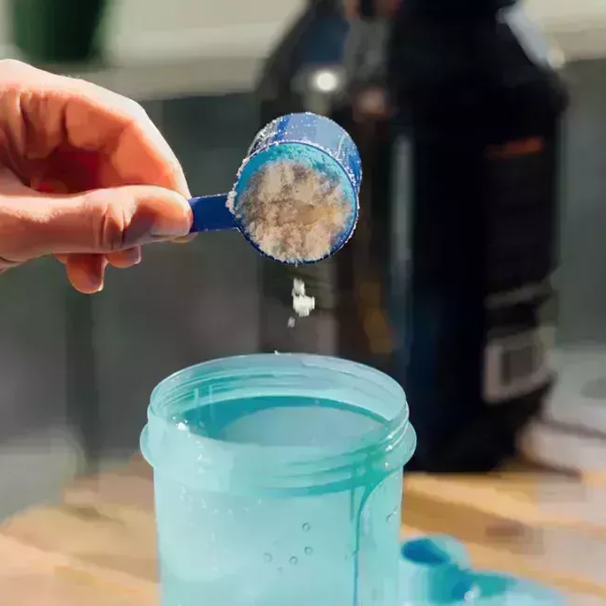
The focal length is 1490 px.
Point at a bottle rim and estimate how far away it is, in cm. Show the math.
Position in the image: (276, 459)
Opposite edges: (144, 426), (410, 425)
Apparent size = sqrt((410 - 144)**2 + (426 - 425)**2) = 266 px
Real size ~ 9.4 cm
Distance from the camera = focal length * real size / apparent size = 1490 * 9.4 / 266 = 52.7 cm
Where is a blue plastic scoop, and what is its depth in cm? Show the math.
Position in the image: (290, 192)
Opposite edges: (193, 232), (354, 146)
Apparent size = sqrt((354 - 193)**2 + (232 - 146)**2) = 183 px
Real size ~ 6.4 cm
Distance from the camera = focal length * real size / apparent size = 1490 * 6.4 / 183 = 52.1 cm
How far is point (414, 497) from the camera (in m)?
0.685
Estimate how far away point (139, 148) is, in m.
0.568
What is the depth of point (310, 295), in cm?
69.7
